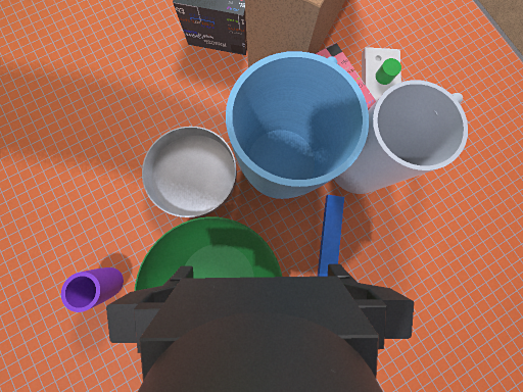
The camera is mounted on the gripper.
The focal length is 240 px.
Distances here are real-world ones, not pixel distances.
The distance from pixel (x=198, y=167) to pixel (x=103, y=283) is 0.13 m.
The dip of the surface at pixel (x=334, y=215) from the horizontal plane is 0 degrees.
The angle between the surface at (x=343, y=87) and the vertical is 1 degree.
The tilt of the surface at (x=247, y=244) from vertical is 42 degrees.
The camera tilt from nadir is 9 degrees.
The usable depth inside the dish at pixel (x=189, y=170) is 0.02 m.
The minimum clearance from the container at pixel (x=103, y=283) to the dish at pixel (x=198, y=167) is 0.07 m.
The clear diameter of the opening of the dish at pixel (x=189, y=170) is 0.09 m.
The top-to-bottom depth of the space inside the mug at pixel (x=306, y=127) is 0.10 m.
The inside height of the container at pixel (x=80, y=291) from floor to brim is 0.03 m.
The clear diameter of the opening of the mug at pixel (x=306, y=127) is 0.08 m.
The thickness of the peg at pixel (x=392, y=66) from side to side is 0.02 m.
